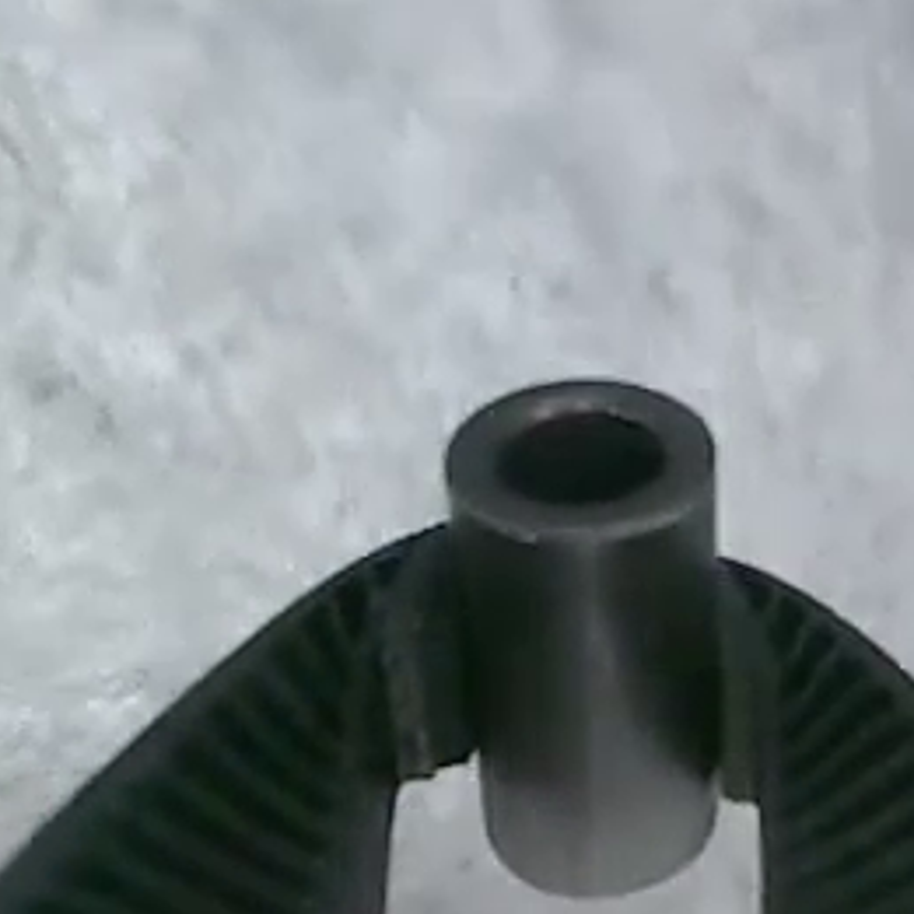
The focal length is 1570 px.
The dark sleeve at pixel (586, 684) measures 1.9 centimetres across.
